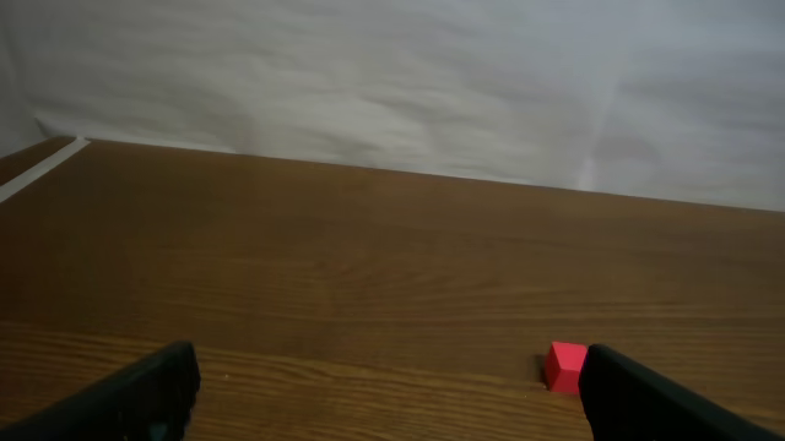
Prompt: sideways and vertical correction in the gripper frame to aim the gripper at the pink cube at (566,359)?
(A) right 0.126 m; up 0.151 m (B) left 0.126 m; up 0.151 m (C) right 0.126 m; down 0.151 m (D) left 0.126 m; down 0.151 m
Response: C

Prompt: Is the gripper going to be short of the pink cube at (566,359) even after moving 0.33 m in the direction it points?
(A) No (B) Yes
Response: A

